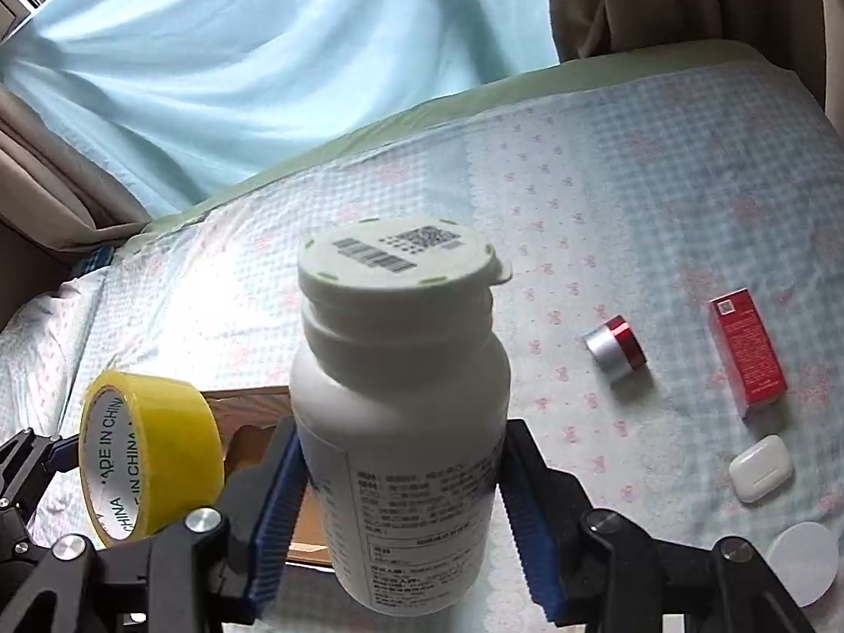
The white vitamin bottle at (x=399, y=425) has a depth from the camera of 8 centimeters.
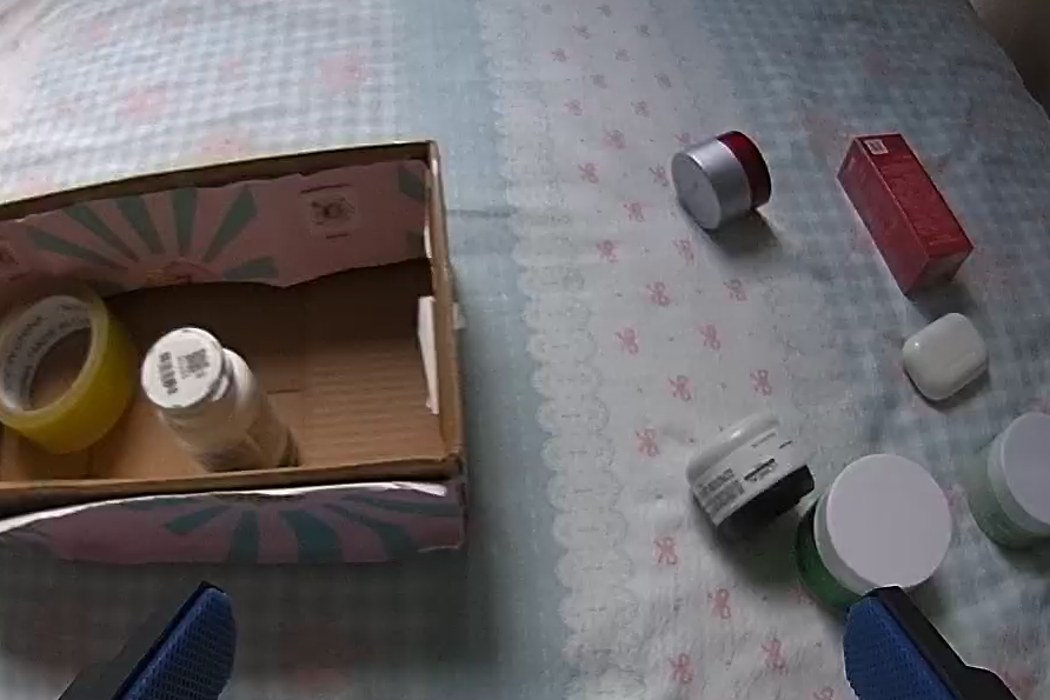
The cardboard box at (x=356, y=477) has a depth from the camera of 26 centimeters.
